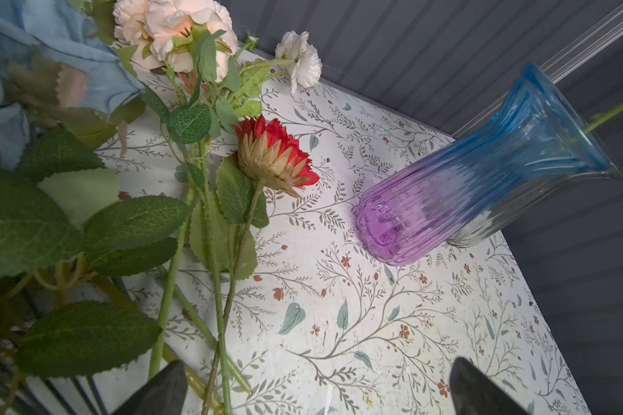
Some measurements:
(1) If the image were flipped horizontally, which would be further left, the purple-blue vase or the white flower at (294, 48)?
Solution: The purple-blue vase.
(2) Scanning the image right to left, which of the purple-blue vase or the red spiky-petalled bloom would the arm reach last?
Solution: The red spiky-petalled bloom.
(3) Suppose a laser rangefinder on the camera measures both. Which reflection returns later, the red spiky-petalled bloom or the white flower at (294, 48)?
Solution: The white flower.
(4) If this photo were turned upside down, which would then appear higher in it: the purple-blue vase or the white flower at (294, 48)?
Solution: The purple-blue vase.
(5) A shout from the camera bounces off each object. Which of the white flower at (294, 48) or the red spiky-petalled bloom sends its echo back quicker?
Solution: The red spiky-petalled bloom.
